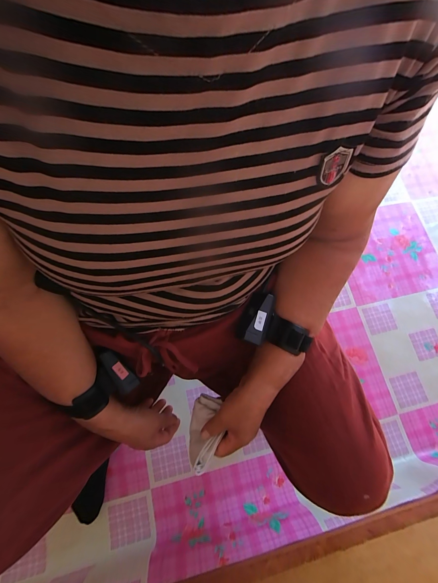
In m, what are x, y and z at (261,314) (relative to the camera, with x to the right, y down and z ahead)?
(0.053, 0.029, 0.329)

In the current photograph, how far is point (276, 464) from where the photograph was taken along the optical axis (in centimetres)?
69.7

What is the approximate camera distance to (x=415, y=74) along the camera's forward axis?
0.551ft

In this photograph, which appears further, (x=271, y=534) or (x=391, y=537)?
(x=271, y=534)

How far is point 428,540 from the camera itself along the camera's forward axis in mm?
463

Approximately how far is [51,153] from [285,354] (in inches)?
11.76

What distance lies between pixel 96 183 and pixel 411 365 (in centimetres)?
97.4

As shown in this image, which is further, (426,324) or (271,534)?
(426,324)

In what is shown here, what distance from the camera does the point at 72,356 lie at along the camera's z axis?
310 millimetres

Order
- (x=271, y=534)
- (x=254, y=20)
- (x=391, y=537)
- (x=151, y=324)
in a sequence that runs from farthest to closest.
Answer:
(x=271, y=534), (x=391, y=537), (x=151, y=324), (x=254, y=20)

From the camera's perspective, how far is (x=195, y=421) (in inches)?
15.54

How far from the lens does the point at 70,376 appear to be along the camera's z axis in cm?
31.0

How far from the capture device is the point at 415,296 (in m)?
0.883

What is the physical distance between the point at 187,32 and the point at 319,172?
12.0cm

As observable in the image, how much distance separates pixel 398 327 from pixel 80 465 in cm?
90.3

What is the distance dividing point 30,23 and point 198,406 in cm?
40.5

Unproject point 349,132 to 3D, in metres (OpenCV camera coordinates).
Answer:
(0.088, -0.108, 0.178)

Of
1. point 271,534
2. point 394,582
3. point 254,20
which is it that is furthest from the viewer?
point 271,534

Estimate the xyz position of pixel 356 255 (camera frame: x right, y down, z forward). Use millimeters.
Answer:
(173, -46, 332)

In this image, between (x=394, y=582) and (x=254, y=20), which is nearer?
(x=254, y=20)

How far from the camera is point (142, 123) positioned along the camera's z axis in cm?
14.4

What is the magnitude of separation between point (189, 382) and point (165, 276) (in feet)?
1.887

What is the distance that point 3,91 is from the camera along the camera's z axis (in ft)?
0.403
